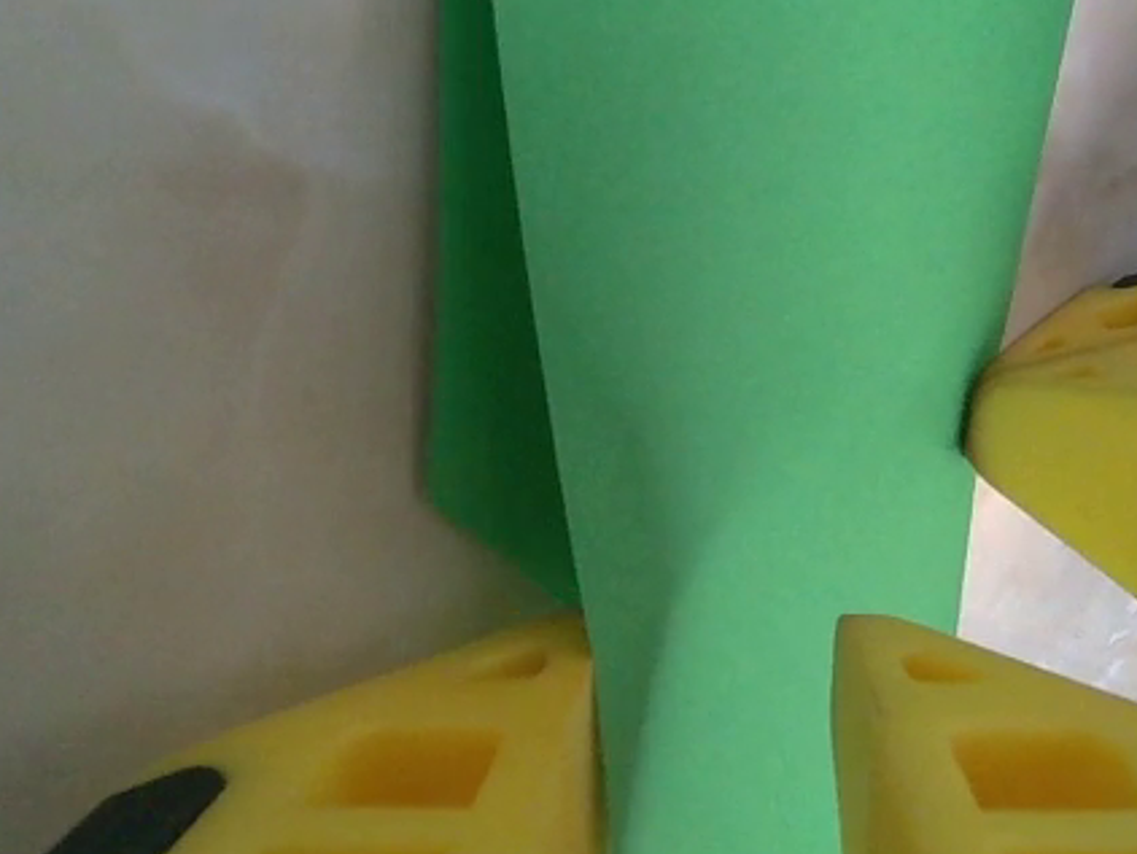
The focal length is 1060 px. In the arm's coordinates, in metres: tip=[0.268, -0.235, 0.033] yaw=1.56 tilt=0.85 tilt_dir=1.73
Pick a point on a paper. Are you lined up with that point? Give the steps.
Paper: at (788, 111)
Going straight down, the gripper lands at: (617, 599)
Offset right in the image ≈ 0.027 m
Offset up in the image ≈ 0.043 m
Image right, in the arm's axes = (cos(yaw), sin(yaw)) = (cos(1.56), sin(1.56)) = (0.011, 1.000)
Image up, in the arm's axes = (-sin(yaw), cos(yaw)) = (-1.000, 0.011)
Move = offset right * image right + offset up * image up = 0.027 * (0.011, 1.000) + 0.043 * (-1.000, 0.011) = (-0.043, 0.027) m
Target = tip + move = (0.268, -0.235) + (-0.043, 0.027) = (0.225, -0.208) m
Distance to move = sqrt((-0.043)^2 + 0.027^2) = 0.051 m
Lined up (within 0.02 m)? 0.051 >= 0.02, so no
